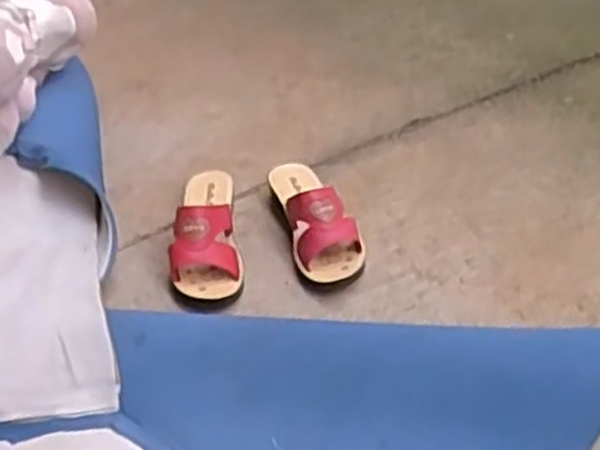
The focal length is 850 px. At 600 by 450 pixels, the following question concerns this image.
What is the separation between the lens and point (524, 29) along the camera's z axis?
1.539 metres

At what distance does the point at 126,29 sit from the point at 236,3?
0.211 metres

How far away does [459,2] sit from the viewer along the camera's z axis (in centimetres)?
160.1

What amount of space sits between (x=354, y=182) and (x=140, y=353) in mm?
413

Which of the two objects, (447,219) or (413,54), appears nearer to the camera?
(447,219)

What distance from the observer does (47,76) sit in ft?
4.377

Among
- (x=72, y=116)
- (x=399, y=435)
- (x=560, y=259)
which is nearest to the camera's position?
(x=399, y=435)

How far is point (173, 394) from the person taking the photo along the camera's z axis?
2.996ft

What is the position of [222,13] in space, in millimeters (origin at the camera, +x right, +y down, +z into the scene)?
(-145, -394, 1592)

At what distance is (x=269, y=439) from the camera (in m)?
0.875

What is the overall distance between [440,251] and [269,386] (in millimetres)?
317

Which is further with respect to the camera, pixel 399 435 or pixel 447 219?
pixel 447 219

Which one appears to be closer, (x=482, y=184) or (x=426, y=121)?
(x=482, y=184)

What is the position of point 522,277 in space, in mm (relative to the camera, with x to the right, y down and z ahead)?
(279, 66, 1064)

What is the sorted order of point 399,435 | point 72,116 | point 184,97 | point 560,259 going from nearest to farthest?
point 399,435
point 560,259
point 72,116
point 184,97

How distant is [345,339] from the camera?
91.5 cm

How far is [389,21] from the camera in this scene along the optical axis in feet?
5.055

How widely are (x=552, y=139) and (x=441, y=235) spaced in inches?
11.36

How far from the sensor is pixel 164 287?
1.051 meters

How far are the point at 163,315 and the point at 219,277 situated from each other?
3.90 inches

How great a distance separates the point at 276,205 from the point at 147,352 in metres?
0.320

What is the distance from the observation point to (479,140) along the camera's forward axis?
128.6cm

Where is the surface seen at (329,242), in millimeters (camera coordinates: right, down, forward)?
(37, 22, 1040)
